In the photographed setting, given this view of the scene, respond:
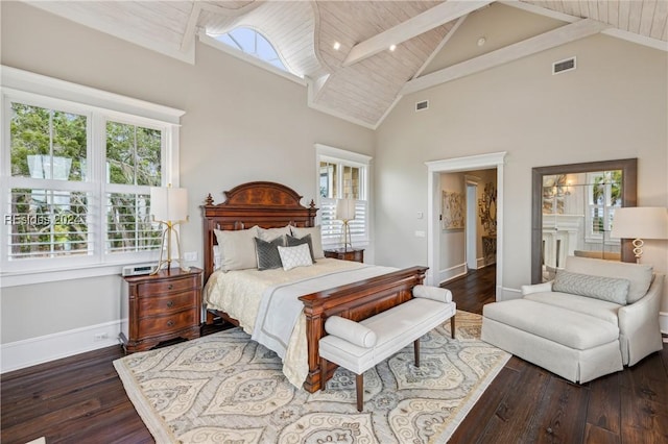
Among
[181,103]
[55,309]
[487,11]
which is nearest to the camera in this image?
[55,309]

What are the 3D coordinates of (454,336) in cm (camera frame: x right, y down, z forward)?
(138, 130, 348)

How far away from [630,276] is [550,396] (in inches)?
70.3

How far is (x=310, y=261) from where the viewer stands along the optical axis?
4.10 m

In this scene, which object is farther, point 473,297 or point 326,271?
point 473,297

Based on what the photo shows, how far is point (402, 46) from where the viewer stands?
17.2ft

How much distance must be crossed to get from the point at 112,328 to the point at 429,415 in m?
3.34

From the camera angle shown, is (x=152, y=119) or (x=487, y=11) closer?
(x=152, y=119)

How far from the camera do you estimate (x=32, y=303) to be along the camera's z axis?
291 centimetres

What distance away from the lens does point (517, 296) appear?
189 inches

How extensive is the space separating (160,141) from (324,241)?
3.08m

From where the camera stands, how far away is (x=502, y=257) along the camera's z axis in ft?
16.3

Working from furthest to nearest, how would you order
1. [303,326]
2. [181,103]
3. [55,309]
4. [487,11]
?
[487,11] > [181,103] > [55,309] > [303,326]

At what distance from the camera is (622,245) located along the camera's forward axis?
3.91 meters

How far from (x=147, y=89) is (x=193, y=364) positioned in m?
3.10

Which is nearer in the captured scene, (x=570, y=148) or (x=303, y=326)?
(x=303, y=326)

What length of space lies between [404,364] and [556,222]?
3284 millimetres

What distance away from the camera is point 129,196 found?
3.48 m

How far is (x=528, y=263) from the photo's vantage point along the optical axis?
4707 mm

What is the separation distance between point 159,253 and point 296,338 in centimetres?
224

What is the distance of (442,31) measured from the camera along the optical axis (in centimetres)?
543

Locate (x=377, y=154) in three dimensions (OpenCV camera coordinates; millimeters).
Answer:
(937, -1457, 6602)

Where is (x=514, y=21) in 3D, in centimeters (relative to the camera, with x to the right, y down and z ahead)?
(282, -315, 478)
